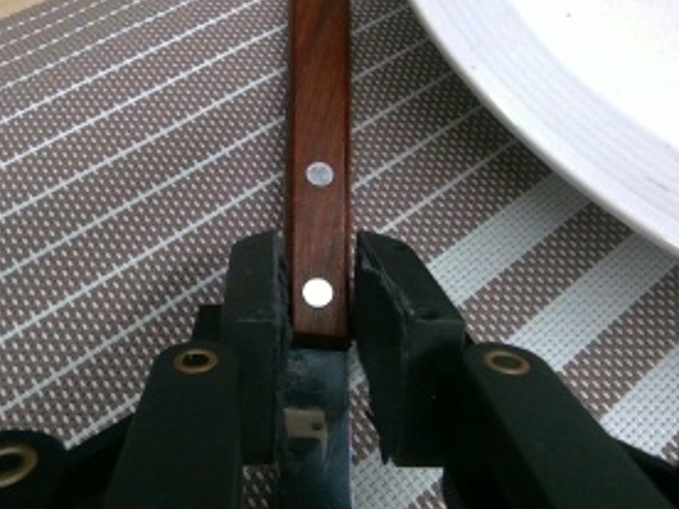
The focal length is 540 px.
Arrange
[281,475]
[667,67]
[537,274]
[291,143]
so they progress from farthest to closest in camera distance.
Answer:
[667,67] → [537,274] → [291,143] → [281,475]

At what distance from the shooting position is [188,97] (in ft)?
0.429

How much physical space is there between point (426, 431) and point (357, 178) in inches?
2.68

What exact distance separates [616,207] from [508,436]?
0.050 m

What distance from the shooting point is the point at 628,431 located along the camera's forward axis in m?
0.115

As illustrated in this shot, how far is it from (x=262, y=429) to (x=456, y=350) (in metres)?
0.029

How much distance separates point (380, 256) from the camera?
91 mm

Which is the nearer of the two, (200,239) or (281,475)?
(281,475)

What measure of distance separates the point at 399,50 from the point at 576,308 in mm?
80

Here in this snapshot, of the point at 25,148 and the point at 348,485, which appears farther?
the point at 25,148

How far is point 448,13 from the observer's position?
0.106 meters

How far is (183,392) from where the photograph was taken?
0.062 metres

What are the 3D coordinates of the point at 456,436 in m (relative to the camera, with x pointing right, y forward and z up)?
(0.015, 0.072, -0.024)

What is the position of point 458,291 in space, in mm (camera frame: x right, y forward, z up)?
(26, 122, -8)

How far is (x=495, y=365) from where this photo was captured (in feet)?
0.235

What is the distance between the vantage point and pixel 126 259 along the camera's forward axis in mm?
112

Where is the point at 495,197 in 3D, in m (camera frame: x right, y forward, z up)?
(0.037, 0.133, 0.014)

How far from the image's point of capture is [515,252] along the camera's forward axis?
0.419 ft

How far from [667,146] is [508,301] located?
0.140 feet

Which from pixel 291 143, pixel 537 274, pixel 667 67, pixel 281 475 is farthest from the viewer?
pixel 667 67

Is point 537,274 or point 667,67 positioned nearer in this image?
point 537,274

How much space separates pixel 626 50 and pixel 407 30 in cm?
5.8

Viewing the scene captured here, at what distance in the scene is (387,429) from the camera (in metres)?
0.080
